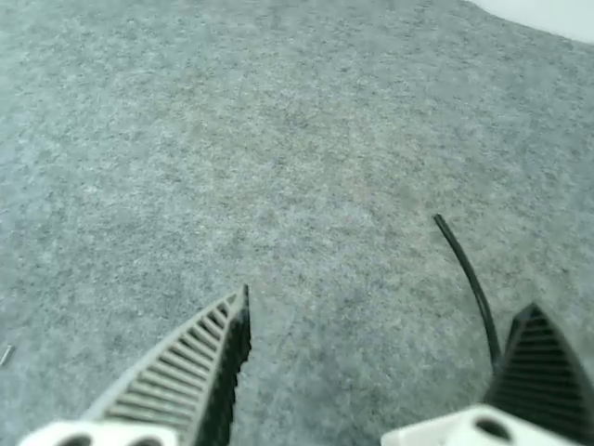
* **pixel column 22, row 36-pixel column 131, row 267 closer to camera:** pixel column 131, row 267
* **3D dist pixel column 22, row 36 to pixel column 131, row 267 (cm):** 22.3
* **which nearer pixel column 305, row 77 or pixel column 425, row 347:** pixel column 425, row 347
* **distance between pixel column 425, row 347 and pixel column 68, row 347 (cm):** 17.1
